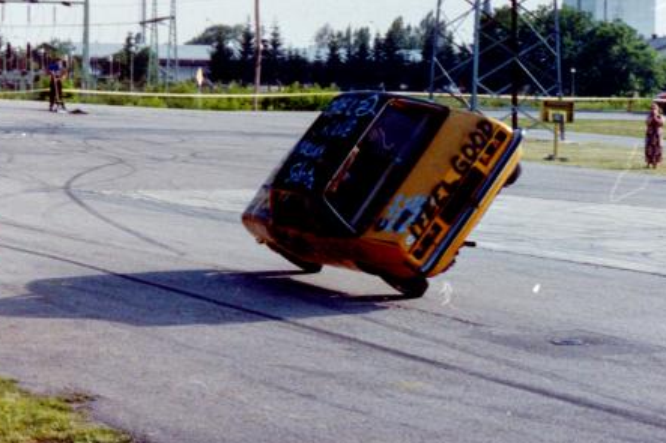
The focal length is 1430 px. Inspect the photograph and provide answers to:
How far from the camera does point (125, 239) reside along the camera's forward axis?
17.0 m

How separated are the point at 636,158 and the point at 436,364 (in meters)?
29.8

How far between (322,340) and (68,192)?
1312cm

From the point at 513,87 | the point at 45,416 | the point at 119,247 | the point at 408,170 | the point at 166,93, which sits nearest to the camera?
the point at 45,416

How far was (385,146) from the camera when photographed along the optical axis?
42.0 feet

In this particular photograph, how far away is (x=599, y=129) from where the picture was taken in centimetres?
5448

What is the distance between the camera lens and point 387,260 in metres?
12.6

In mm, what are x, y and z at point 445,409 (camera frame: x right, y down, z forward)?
(679, 1133, 8589)

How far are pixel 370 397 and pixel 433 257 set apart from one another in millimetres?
3901

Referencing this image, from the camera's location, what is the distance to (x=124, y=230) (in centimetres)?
1795

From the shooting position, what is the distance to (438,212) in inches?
500

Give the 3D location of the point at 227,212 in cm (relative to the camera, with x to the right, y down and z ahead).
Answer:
(-152, -13, 2068)

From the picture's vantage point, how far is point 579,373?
9698 mm

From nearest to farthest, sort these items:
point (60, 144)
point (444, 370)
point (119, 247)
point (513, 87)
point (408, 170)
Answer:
1. point (444, 370)
2. point (408, 170)
3. point (119, 247)
4. point (60, 144)
5. point (513, 87)

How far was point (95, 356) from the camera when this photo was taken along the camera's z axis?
1011cm

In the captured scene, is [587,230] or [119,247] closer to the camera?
[119,247]

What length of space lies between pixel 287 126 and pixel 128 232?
96.4 feet

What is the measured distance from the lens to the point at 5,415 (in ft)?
27.0

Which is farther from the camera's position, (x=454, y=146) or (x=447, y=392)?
(x=454, y=146)

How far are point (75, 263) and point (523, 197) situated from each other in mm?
12021

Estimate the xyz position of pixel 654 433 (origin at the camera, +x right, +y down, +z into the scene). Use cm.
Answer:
(181, 119, 799)

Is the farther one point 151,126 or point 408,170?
point 151,126

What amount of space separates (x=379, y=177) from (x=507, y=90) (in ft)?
220
